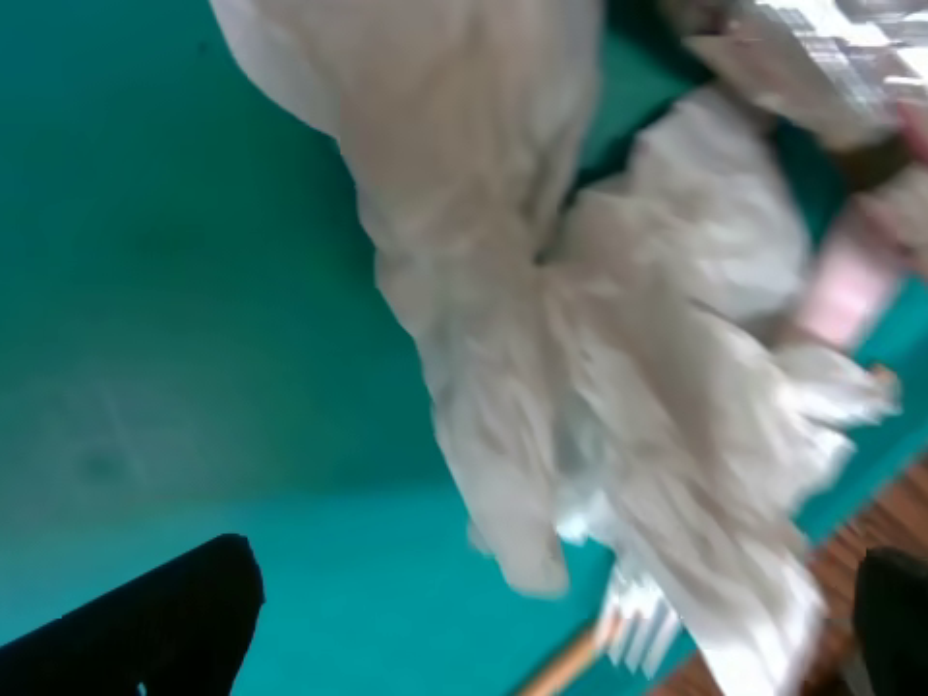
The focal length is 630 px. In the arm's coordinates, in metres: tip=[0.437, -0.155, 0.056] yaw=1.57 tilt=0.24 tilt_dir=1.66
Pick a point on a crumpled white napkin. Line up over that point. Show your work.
Crumpled white napkin: at (577, 331)
Spot straight below the gripper: (532, 507)
Error right in the image ≈ 0.009 m
Error up in the image ≈ 0.029 m
Image right, in the arm's axes = (cos(yaw), sin(yaw)) = (cos(1.57), sin(1.57)) = (0.001, 1.000)
Image up, in the arm's axes = (-sin(yaw), cos(yaw)) = (-1.000, 0.001)
Move = error right × image right + error up × image up = 0.009 × (0.001, 1.000) + 0.029 × (-1.000, 0.001) = (-0.029, 0.009) m
Target = tip + move = (0.437, -0.155) + (-0.029, 0.009) = (0.408, -0.146) m
Distance to move = √((-0.029)² + 0.009²) = 0.030 m
Lined up to begin with (within 0.02 m)? 0.030 ≥ 0.02, so no
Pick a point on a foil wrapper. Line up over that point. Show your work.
Foil wrapper: at (925, 116)
Spot straight below the gripper: (532, 507)
Error right in the image ≈ 0.059 m
Error up in the image ≈ 0.063 m
Image right, in the arm's axes = (cos(yaw), sin(yaw)) = (cos(1.57), sin(1.57)) = (0.001, 1.000)
Image up, in the arm's axes = (-sin(yaw), cos(yaw)) = (-1.000, 0.001)
Move = error right × image right + error up × image up = 0.059 × (0.001, 1.000) + 0.063 × (-1.000, 0.001) = (-0.063, 0.059) m
Target = tip + move = (0.437, -0.155) + (-0.063, 0.059) = (0.374, -0.096) m
Distance to move = √((-0.063)² + 0.059²) = 0.086 m
Lined up to begin with (within 0.02 m)? 0.086 ≥ 0.02, so no
